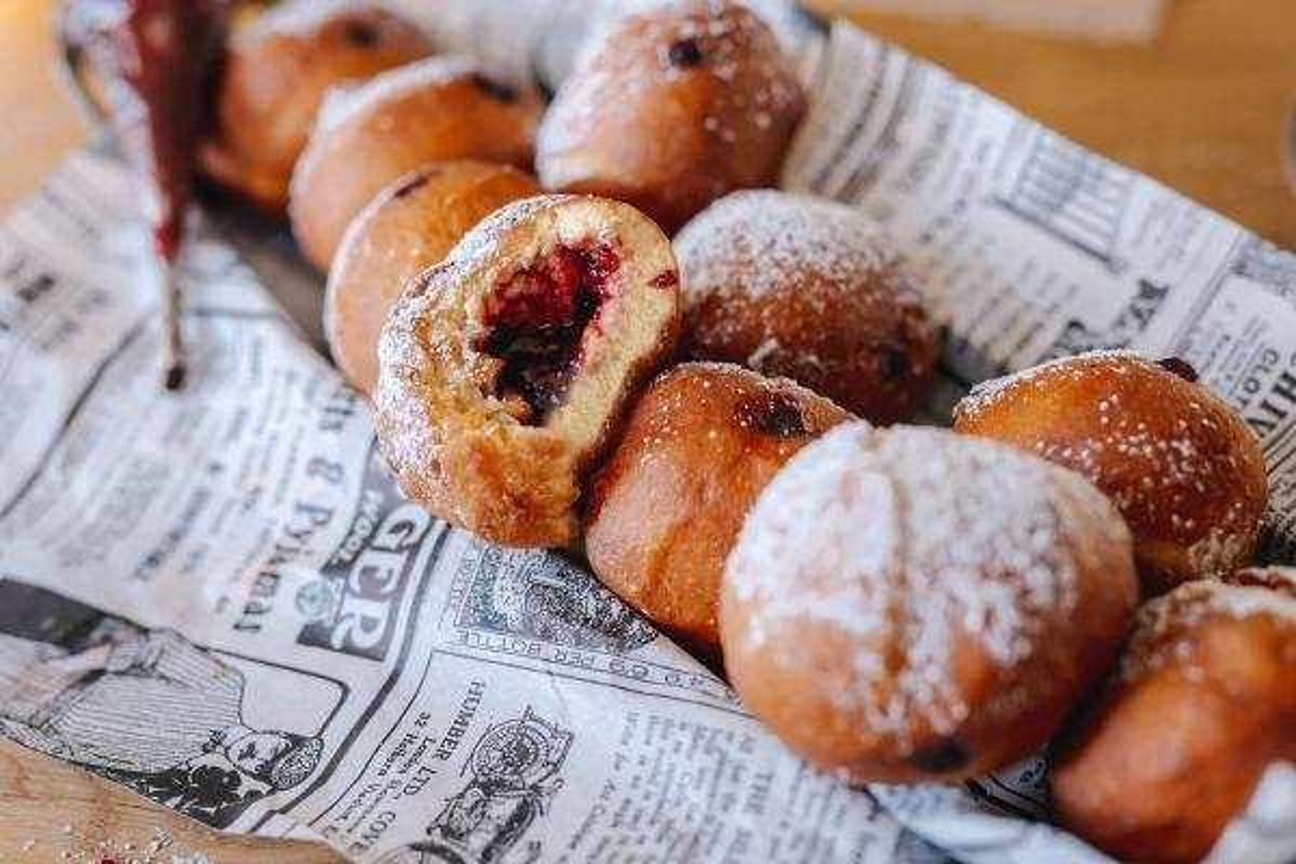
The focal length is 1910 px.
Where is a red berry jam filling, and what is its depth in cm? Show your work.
Pixel: (547, 322)
Edge pixels: (513, 392), (582, 247)
Size in the image = √((582 - 513)² + (392 - 247)²) = 161 px
Real size ≈ 3.3 cm
Distance = focal length · real size / size in the image = 1910 · 3.3 / 161 = 39.1 cm
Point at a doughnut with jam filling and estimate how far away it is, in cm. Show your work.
Pixel: (525, 363)
Edge pixels: (435, 515), (616, 204)
Size in the image = √((616 - 435)² + (515 - 204)²) = 360 px
Real size ≈ 7.3 cm
Distance = focal length · real size / size in the image = 1910 · 7.3 / 360 = 38.7 cm
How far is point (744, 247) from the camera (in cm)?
42.4
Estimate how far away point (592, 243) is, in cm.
39.1
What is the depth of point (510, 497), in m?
0.38
